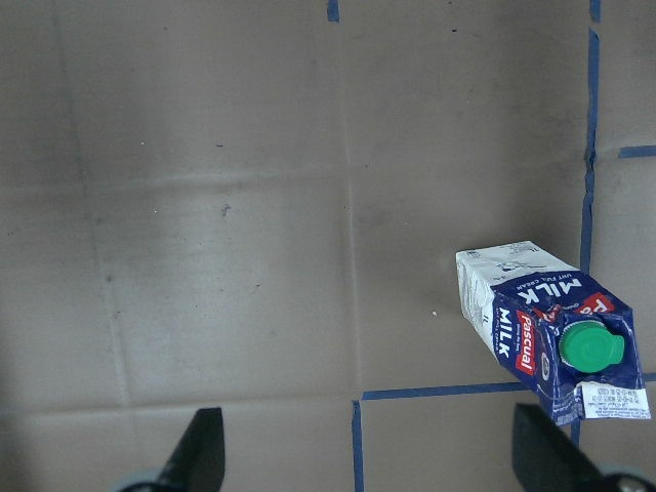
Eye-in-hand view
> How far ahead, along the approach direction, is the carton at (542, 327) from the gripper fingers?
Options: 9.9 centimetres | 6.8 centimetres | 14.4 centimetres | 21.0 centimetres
14.4 centimetres
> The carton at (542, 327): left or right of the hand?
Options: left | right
right
